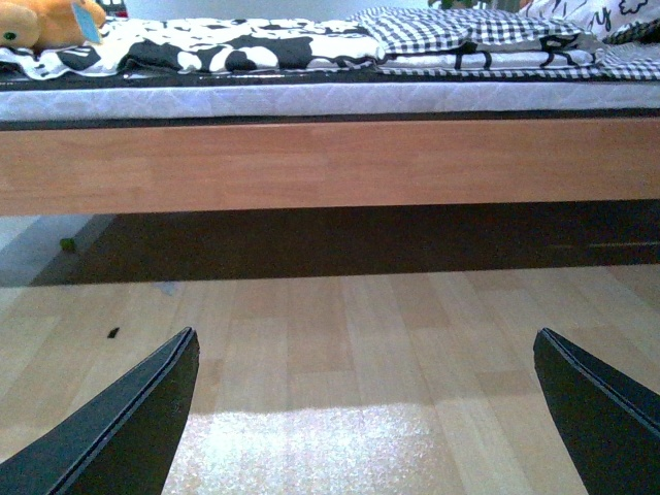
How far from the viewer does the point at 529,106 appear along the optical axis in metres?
0.802

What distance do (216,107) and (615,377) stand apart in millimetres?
790

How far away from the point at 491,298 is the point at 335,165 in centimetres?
52.5

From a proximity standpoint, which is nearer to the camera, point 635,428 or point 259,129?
point 635,428

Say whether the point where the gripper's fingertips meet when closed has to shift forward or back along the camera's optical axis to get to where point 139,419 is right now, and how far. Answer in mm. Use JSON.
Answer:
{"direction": "back", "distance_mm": 25}

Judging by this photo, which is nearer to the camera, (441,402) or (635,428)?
(635,428)

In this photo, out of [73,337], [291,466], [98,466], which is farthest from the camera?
[73,337]

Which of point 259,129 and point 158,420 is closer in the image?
point 158,420

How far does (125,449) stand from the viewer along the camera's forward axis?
2.81 inches

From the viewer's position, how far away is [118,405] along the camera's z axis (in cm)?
7.3

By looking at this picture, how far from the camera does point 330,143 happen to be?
2.577ft

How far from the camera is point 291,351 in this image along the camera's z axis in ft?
2.862

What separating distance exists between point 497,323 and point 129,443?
0.974m

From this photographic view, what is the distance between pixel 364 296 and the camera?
1023 millimetres

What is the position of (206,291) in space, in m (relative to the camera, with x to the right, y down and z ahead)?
(-0.312, 0.099, 1.036)

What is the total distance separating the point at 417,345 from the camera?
0.884 m

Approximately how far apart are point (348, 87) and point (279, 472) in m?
0.674

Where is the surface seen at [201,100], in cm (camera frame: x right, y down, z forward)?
(-23.8, -28.0, 75.6)

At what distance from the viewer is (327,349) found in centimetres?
87.9

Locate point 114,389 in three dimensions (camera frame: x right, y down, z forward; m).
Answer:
(-0.041, 0.026, 0.077)

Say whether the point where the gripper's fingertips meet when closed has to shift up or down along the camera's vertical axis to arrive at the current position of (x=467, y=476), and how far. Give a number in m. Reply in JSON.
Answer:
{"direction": "down", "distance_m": 0.322}

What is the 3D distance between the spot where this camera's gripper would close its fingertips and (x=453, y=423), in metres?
0.704

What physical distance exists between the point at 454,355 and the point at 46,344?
870 millimetres

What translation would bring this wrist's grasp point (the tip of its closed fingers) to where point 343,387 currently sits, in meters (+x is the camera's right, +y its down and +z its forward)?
(0.019, 0.239, 0.692)

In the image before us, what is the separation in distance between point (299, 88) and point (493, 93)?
1.222 feet

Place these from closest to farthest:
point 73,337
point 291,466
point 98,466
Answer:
point 98,466 < point 291,466 < point 73,337

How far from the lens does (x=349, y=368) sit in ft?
2.727
